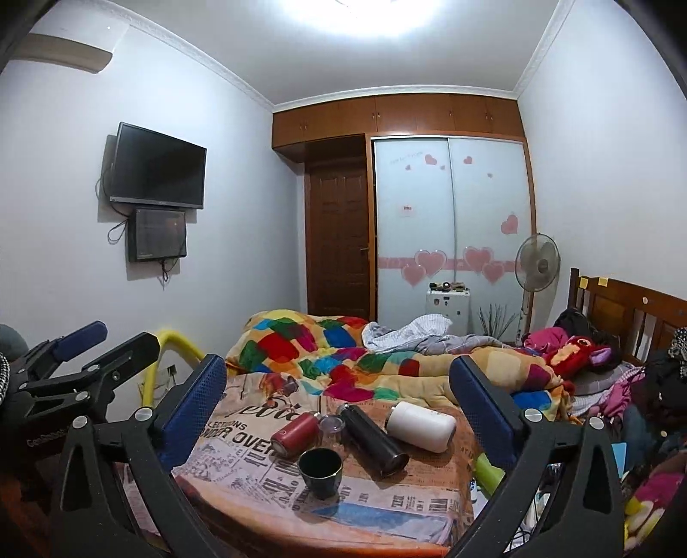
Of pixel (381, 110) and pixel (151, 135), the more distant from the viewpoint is pixel (381, 110).
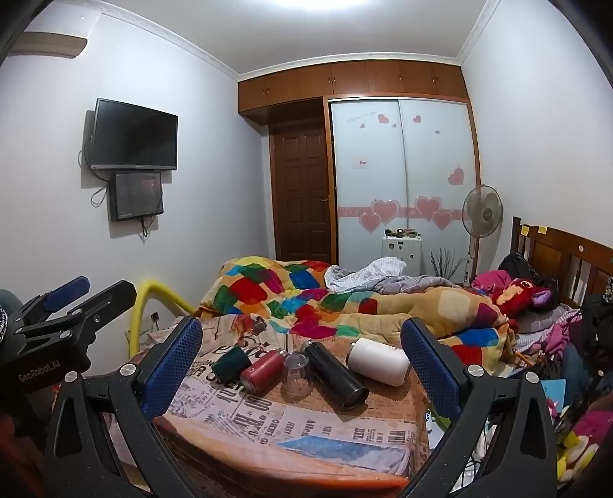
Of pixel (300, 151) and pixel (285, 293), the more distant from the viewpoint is pixel (300, 151).
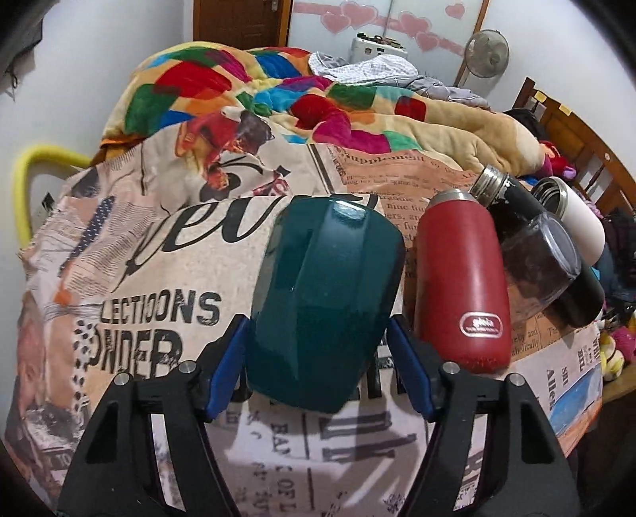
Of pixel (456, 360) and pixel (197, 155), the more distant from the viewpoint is pixel (197, 155).
